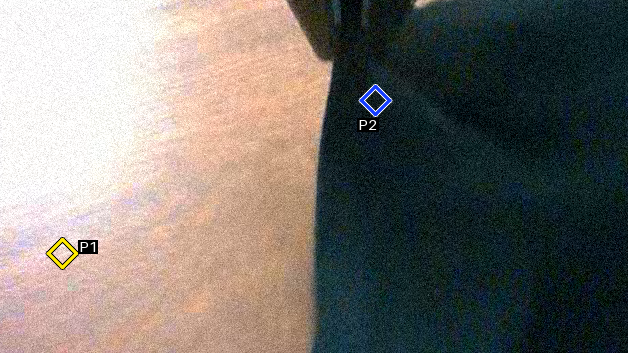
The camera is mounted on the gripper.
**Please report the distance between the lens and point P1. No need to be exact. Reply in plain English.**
The camera's distance to point P1 comes out to 7 inches.

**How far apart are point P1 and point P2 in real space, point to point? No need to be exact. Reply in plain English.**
The estimated distance from point P2 to point P1 is 6 inches.

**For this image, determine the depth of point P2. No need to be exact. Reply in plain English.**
The range from the camera to point P2 is 8 inches.

